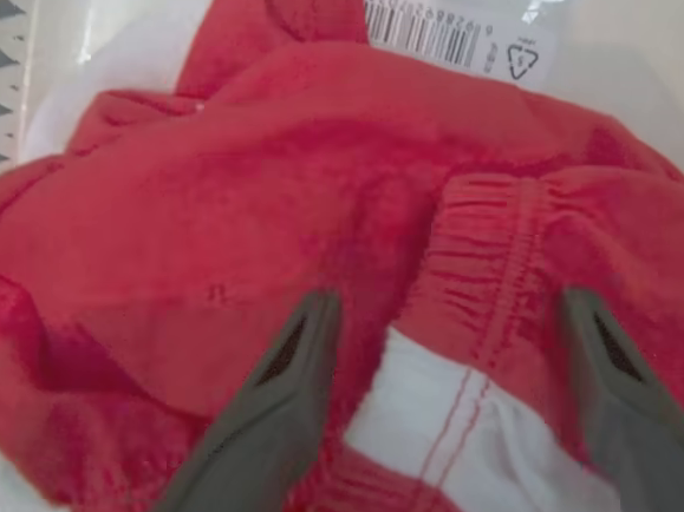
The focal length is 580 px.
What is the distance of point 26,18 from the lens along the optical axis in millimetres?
169

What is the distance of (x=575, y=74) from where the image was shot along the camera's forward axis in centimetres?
14.6

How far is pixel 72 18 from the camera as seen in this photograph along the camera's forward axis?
172mm

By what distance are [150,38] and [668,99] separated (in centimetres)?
14.2

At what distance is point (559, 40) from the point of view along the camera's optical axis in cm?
14.6

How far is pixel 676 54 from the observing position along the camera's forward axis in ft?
0.448

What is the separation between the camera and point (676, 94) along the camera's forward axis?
139mm

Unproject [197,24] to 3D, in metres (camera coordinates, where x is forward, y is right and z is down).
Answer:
(0.167, -0.038, -0.063)

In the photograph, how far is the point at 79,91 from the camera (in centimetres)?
17.6

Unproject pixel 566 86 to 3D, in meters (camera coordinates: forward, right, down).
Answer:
(0.148, 0.060, -0.046)

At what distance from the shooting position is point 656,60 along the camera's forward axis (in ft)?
0.455

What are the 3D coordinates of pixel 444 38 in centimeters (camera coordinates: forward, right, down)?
(15.2, 2.7, -5.8)

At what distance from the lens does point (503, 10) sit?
0.147 m
